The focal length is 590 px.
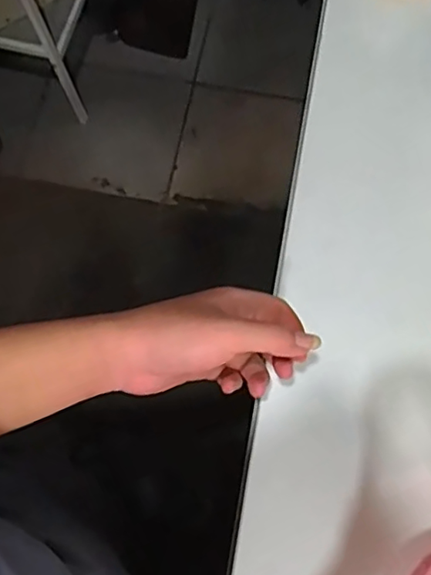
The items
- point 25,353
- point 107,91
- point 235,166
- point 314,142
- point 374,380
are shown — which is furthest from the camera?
point 107,91

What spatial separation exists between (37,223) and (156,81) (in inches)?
21.27

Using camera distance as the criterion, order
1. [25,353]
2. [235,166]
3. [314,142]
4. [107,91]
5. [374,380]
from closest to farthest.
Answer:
[25,353]
[374,380]
[314,142]
[235,166]
[107,91]

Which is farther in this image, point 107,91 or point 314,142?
point 107,91

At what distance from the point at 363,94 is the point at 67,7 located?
131.6cm

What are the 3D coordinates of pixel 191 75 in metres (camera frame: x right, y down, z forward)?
(-0.063, -0.597, 1.824)

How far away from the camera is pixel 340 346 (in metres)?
0.482

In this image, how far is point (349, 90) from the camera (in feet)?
1.893

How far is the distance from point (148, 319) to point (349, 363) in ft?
0.631

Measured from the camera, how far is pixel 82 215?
5.466ft

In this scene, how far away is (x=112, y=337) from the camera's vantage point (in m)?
0.356

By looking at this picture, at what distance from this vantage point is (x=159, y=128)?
1.736 m

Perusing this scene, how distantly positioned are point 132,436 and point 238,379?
0.231m

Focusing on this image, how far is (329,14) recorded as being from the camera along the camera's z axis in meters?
0.623

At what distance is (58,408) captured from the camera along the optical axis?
0.374m

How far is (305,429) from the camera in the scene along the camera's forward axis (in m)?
0.455

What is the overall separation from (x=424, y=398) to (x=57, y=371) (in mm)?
287

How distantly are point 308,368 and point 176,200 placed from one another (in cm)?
124.5

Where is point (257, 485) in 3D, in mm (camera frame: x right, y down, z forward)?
(33, 154, 440)

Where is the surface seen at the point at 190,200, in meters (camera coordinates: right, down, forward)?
(-0.065, -0.227, 1.658)

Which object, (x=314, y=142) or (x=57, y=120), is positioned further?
(x=57, y=120)

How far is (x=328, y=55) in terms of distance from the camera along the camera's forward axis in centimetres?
59.8

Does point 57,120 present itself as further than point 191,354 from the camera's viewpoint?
Yes
